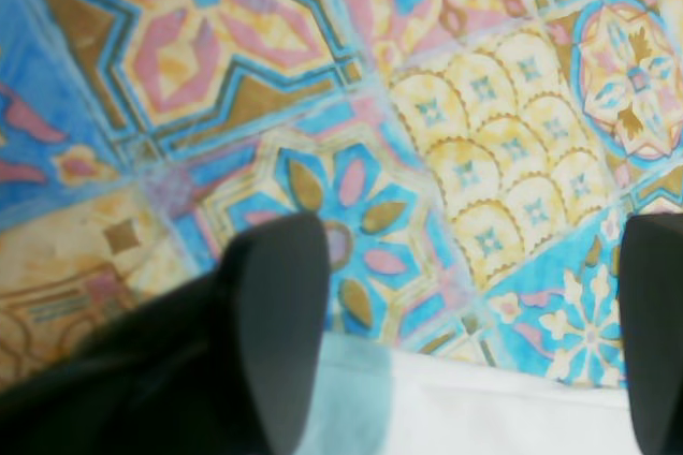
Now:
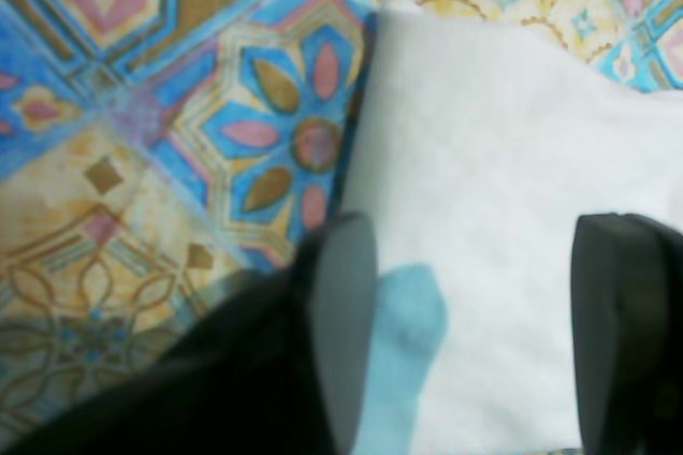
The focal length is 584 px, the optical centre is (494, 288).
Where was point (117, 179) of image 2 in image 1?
[134, 242]
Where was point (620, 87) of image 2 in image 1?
[606, 246]
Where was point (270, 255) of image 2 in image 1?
hidden
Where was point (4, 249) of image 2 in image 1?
out of view
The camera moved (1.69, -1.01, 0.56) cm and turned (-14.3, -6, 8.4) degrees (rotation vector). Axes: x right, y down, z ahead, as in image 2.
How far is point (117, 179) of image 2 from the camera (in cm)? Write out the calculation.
Same point in image 1: (134, 242)
Lens distortion: small
Without the rotation = (134, 242) rotated by (14.3, 6, -8.4) degrees = (188, 146)
Parallax in x = 188 - 117 = 71 px
Pixels from centre = 188 - 494 = -306 px
Depth = (focal length × move right - pixels from centre × move ahead) / parallax = (584 × 1.69 - (-306) × 0.56) / 71 = (986.96 - (-171.36)) / 71 = 1158.32 / 71 = 16.3 cm
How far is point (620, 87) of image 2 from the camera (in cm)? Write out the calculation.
Same point in image 1: (606, 246)
Lens distortion: small
Without the rotation = (606, 246) rotated by (14.3, 6, -8.4) degrees = (660, 68)
Parallax in x = 660 - 620 = 40 px
Pixels from centre = 660 - 494 = 166 px
Depth = (focal length × move right - pixels from centre × move ahead) / parallax = (584 × 1.69 - 166 × 0.56) / 40 = (986.96 - 92.96) / 40 = 894 / 40 = 22.4 cm
